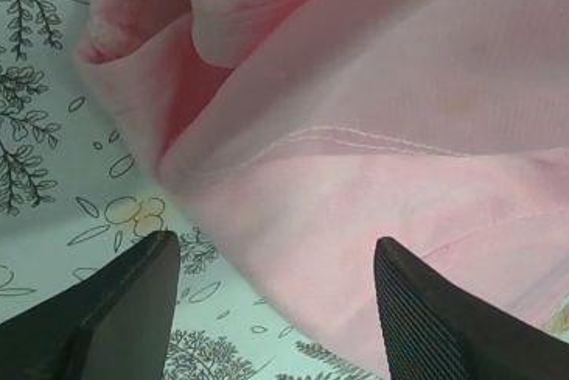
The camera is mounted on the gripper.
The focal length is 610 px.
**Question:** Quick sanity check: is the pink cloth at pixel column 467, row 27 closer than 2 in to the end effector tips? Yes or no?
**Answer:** No

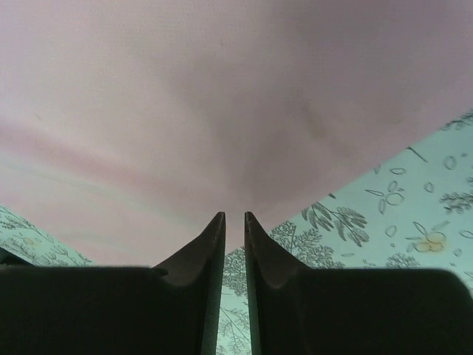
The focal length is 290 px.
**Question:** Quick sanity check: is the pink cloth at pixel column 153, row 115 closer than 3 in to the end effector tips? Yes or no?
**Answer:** Yes

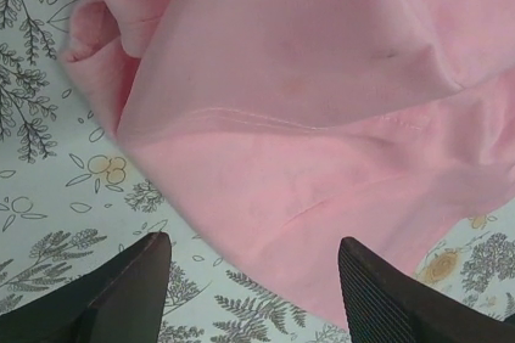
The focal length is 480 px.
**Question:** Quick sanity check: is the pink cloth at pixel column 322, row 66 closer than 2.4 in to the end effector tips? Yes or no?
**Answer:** No

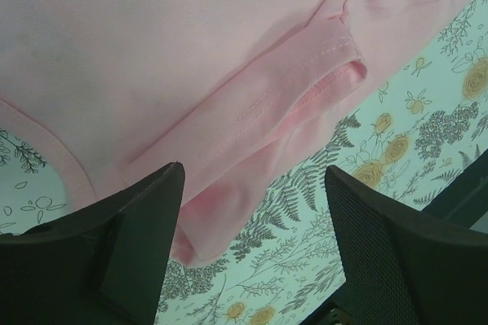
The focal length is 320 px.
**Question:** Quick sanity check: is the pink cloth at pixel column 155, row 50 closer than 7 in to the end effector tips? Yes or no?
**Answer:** Yes

